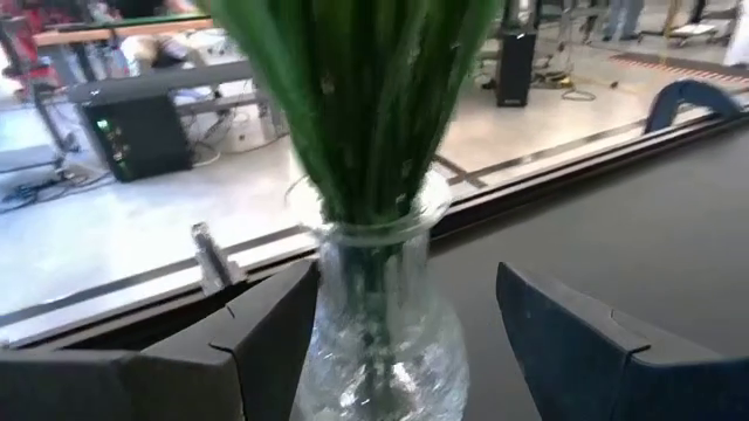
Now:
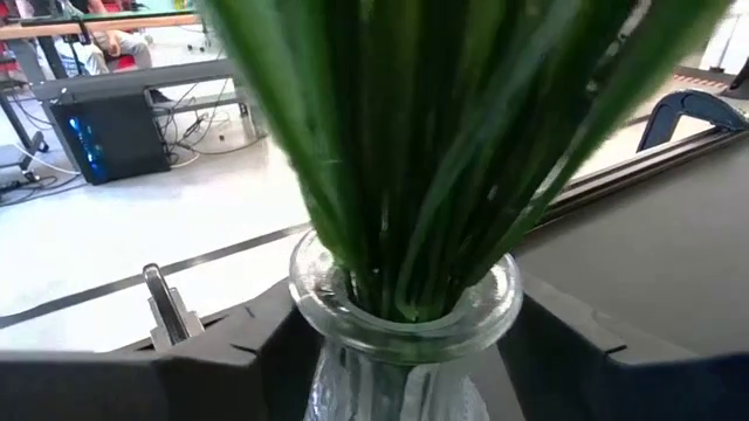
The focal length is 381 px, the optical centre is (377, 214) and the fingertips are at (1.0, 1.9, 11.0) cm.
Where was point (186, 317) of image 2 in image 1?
[228, 264]
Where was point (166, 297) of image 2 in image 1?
[212, 248]
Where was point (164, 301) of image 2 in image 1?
[213, 251]
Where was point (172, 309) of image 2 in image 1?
[219, 257]
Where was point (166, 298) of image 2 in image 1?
[212, 249]
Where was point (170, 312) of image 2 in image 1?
[217, 260]
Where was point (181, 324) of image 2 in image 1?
[225, 268]
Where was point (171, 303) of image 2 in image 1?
[215, 253]
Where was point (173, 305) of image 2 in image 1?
[217, 255]
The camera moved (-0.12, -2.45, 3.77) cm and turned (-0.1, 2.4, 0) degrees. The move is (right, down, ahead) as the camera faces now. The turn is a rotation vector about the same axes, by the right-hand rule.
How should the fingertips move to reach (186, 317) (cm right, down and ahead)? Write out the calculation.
Match in image 1: (228, 264)
Lens distortion: small
Without the rotation = (228, 264) rotated by (0.1, -2.4, 0) degrees = (209, 264)
Parallax in y = 264 - 317 = -53 px
Pixels from centre = 264 - 214 = 50 px
Depth = (focal length * move down - pixels from centre * move ahead) / parallax = (381 * (-2.45) - 50 * 3.77) / (-53) = (-933.45 - 188.5) / (-53) = -1121.95 / (-53) = 21.2 cm
Right of the camera = (x - centre x) * depth / focal length = (186 - 377) * 21.2 / 381 = -10.6 cm
Down from the camera = (y - centre y) * depth / focal length = (317 - 214) * 21.2 / 381 = 5.7 cm
From the fingertips = (right, down, depth) - fingertips = (-10.6, 5.7, 21.2) - (1.0, 1.9, 11.0) = (-11.6, 3.8, 10.2) cm
Between the fingers? no
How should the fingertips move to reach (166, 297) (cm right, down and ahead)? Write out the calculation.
Match in image 1: (212, 248)
Lens distortion: small
Without the rotation = (212, 248) rotated by (0.1, -2.4, 0) degrees = (193, 248)
Parallax in y = 248 - 297 = -49 px
Pixels from centre = 248 - 214 = 34 px
Depth = (focal length * move down - pixels from centre * move ahead) / parallax = (381 * (-2.45) - 34 * 3.77) / (-49) = (-933.45 - 128.18) / (-49) = -1061.63 / (-49) = 21.7 cm
Right of the camera = (x - centre x) * depth / focal length = (166 - 377) * 21.7 / 381 = -12.0 cm
Down from the camera = (y - centre y) * depth / focal length = (297 - 214) * 21.7 / 381 = 4.7 cm
From the fingertips = (right, down, depth) - fingertips = (-12.0, 4.7, 21.7) - (1.0, 1.9, 11.0) = (-13.0, 2.8, 10.7) cm
Between the fingers? no
